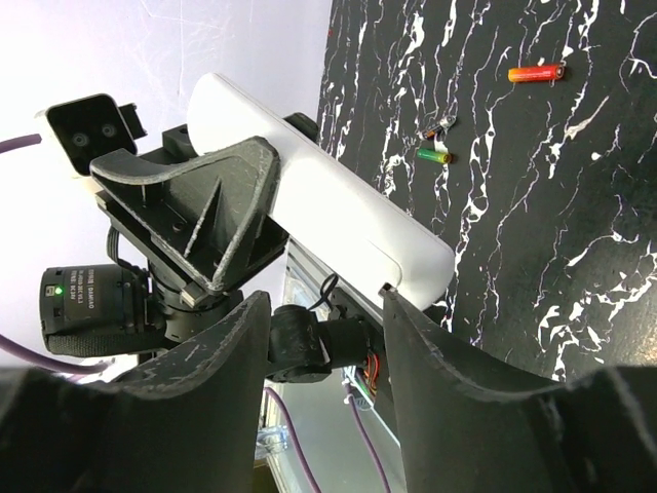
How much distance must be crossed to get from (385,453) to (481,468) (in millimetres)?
504

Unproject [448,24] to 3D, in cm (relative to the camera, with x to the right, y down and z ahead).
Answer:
(11.5, -22.6, 39.7)

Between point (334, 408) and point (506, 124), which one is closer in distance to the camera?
point (506, 124)

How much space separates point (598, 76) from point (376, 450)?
477 mm

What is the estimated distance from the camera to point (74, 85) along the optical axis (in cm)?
54.9

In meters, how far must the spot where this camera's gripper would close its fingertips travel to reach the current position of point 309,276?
0.570

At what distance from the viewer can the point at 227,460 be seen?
0.088 meters

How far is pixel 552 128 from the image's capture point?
0.993 feet

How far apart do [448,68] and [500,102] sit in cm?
8.2

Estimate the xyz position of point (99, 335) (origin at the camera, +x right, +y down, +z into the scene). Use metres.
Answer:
(-0.152, 0.055, 0.260)

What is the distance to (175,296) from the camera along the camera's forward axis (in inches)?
10.01

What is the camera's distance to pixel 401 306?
0.410 feet

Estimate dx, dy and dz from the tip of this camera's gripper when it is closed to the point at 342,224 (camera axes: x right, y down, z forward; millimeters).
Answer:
(6, -30, 13)

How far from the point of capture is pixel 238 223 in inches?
7.39

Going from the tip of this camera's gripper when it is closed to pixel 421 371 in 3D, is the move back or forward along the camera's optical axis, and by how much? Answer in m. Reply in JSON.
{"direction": "back", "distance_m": 0.059}

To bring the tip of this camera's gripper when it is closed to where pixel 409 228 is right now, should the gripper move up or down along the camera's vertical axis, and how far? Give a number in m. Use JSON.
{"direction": "up", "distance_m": 0.028}

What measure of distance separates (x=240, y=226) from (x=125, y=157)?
0.090 metres

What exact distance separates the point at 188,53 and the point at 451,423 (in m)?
0.653

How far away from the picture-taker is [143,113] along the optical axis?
59.5 centimetres

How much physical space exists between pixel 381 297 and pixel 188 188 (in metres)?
0.108

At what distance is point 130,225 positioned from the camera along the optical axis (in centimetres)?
21.9

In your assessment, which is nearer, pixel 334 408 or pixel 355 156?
pixel 355 156

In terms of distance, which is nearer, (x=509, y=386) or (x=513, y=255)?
(x=509, y=386)

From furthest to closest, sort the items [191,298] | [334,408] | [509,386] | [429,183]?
[334,408], [429,183], [191,298], [509,386]

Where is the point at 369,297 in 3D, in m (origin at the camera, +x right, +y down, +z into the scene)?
(0.016, 0.020, 0.174)

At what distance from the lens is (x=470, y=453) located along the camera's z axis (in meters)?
0.061

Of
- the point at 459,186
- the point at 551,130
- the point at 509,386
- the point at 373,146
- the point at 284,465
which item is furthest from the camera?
the point at 284,465
